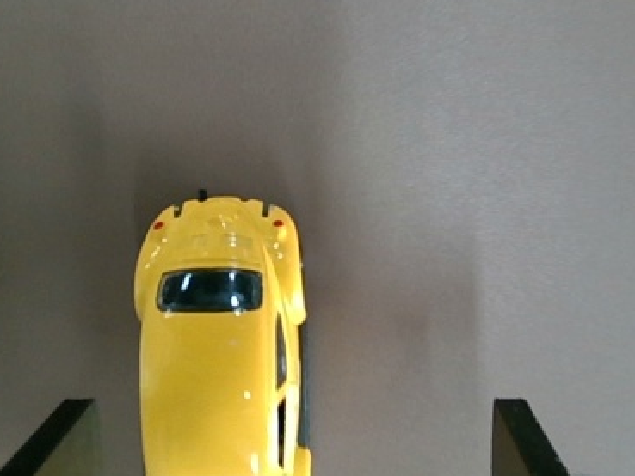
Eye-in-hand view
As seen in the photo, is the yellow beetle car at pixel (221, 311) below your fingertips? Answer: no
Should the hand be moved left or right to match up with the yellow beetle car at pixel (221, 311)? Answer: left
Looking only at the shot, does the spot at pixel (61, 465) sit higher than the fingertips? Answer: no
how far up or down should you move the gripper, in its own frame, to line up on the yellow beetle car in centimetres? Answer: up 2.5
